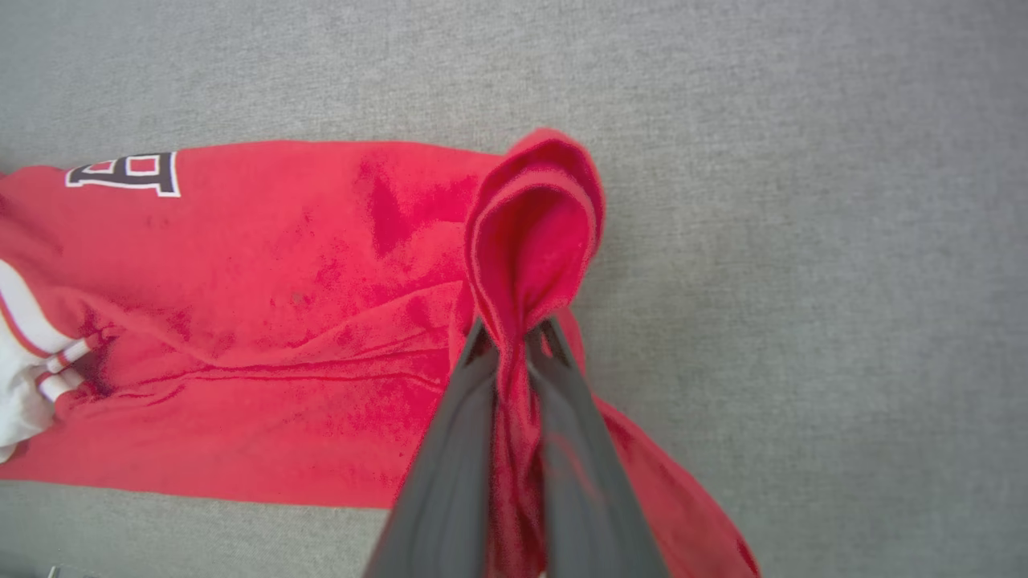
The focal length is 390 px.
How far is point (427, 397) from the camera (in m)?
0.150
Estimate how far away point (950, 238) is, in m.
0.123
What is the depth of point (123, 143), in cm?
19.2
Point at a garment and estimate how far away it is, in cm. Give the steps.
Location: (269, 275)
Opposite edges: (302, 142), (302, 502)
Size in pixels = 502 - 142 = 360 px
Actual size ~ 15.1 cm
Depth = focal length * actual size / size in pixels = 390 * 15.1 / 360 = 16.4 cm
